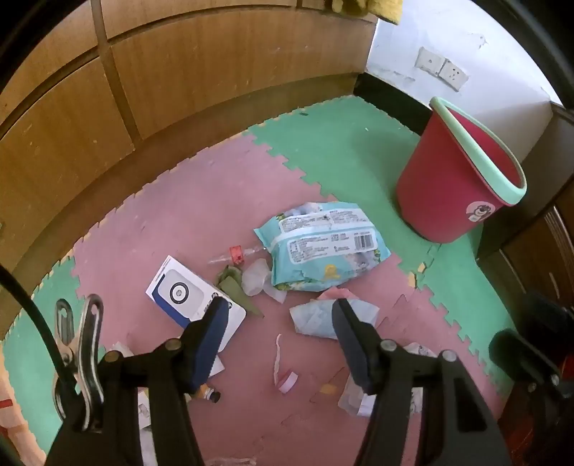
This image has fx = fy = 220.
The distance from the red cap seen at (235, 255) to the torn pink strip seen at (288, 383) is 8.2 inches.
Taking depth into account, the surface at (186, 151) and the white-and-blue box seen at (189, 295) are 13.0 inches apart.
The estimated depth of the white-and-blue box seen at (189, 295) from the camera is 11.1 inches.
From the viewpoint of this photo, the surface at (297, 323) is 11.7 inches away.
